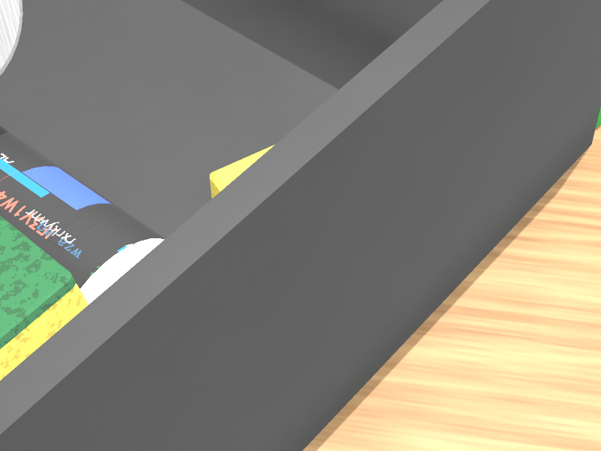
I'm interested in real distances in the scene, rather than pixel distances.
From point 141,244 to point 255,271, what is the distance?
10.5 centimetres

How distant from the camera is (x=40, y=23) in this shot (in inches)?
26.82

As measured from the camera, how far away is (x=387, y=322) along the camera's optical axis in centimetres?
51.6

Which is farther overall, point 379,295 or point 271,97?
point 271,97

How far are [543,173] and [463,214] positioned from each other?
7.7 centimetres

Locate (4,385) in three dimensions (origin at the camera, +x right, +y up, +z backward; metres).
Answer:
(-0.079, -0.043, -0.334)

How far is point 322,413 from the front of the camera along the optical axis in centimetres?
50.9

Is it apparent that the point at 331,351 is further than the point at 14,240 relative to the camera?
Yes

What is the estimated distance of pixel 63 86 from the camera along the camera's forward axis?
2.131ft

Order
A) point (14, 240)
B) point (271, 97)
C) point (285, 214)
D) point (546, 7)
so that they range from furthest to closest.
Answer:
point (271, 97) → point (546, 7) → point (14, 240) → point (285, 214)

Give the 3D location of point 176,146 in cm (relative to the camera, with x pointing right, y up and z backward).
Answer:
(-6.2, 3.9, -62.0)

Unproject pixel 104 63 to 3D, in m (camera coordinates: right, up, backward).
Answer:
(-0.104, 0.086, -0.660)

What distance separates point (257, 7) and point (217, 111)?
83mm

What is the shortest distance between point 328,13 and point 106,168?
0.511 ft

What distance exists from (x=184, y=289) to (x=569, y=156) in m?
0.29

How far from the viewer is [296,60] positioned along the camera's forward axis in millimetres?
660

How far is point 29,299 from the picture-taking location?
16.65 inches

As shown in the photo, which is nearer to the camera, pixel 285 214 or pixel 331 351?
pixel 285 214

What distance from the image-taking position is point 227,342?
1.326 ft

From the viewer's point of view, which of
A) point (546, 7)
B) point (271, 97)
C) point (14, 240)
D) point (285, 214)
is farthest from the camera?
point (271, 97)

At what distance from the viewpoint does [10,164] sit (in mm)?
512

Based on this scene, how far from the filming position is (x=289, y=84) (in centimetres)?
64.8

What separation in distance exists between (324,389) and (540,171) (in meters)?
0.16
